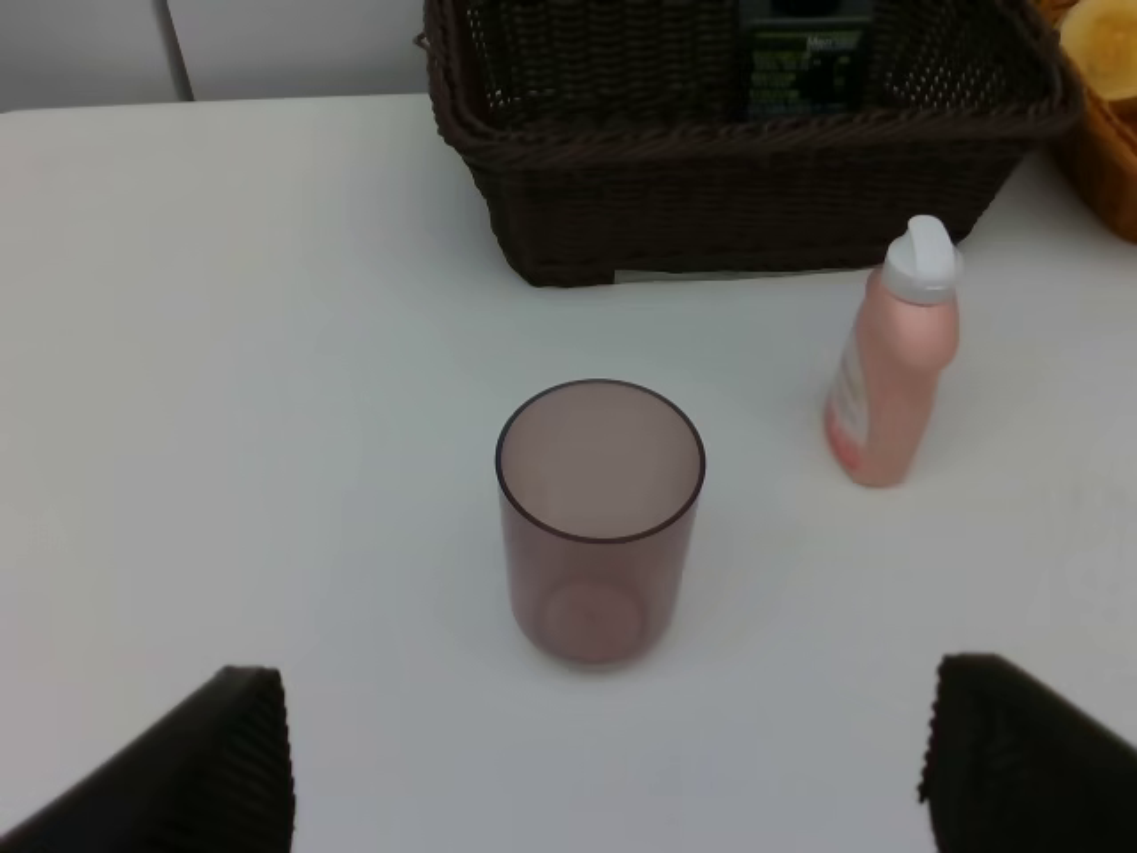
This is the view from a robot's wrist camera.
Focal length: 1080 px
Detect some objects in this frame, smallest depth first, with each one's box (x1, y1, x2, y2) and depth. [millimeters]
- translucent brown cup: [496, 380, 705, 665], 405 mm
- pink plastic bottle: [824, 217, 961, 487], 413 mm
- dark brown wicker basket: [426, 0, 1082, 286], 467 mm
- black box: [739, 0, 872, 119], 518 mm
- yellow fruit: [1061, 0, 1137, 108], 585 mm

